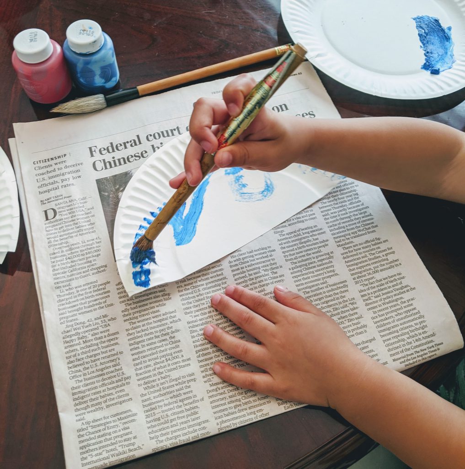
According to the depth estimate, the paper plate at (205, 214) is 22 in from the camera.
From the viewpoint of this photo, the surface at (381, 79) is 24 in away.
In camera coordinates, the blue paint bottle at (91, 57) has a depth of 22 in.
